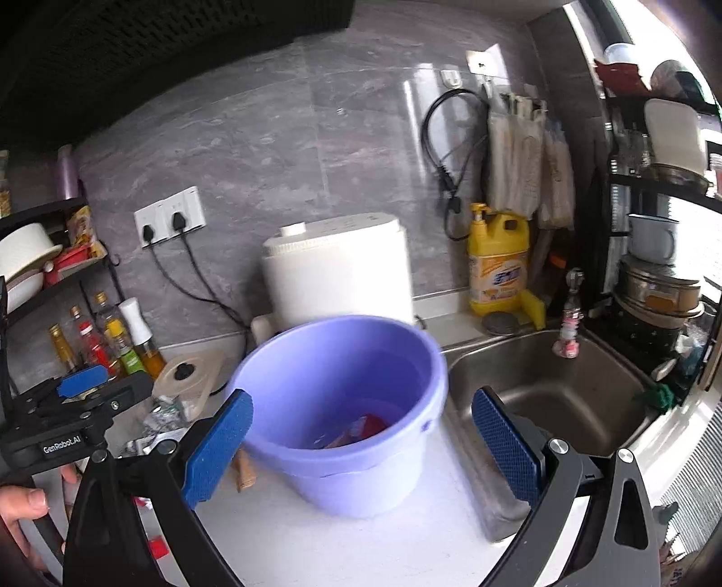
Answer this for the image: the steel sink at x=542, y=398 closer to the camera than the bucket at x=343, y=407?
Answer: No
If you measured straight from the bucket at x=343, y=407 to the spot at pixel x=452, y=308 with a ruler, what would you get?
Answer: 375 mm
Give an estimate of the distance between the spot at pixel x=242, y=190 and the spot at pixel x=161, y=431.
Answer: 458 mm
